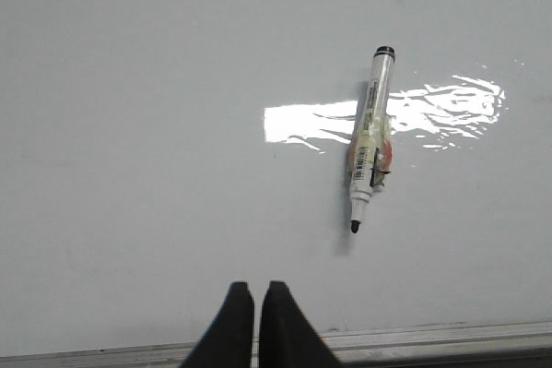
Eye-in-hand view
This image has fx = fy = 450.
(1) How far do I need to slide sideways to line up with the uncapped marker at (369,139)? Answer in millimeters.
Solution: 76 to the right
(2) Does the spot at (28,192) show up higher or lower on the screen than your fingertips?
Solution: higher
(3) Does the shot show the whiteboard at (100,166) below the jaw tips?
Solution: no
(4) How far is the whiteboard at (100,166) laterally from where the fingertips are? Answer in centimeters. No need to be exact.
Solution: 11 to the left
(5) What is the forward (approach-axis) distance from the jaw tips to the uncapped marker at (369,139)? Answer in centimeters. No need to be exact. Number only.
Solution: 19
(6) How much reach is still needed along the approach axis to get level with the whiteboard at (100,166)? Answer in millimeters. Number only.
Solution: 203
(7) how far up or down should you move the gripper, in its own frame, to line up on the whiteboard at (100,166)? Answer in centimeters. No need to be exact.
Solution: 3 down
